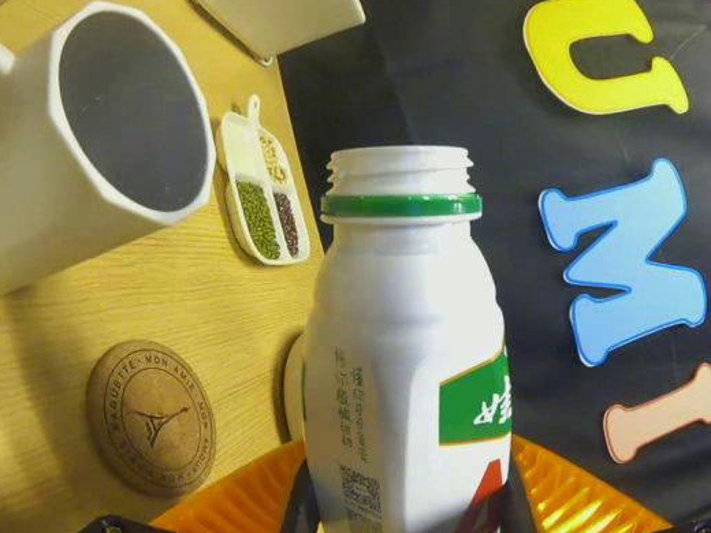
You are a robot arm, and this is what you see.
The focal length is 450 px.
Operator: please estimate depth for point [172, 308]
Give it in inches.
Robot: 10.9 in
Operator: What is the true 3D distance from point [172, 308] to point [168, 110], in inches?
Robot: 6.6 in
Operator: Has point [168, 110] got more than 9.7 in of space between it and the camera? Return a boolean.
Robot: false
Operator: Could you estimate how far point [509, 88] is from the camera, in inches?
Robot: 28.3 in
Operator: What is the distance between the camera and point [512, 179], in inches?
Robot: 28.4 in
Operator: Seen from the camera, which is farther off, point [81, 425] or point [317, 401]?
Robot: point [81, 425]
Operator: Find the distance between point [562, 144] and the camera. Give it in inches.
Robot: 27.6 in
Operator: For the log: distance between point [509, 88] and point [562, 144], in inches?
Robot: 6.0 in
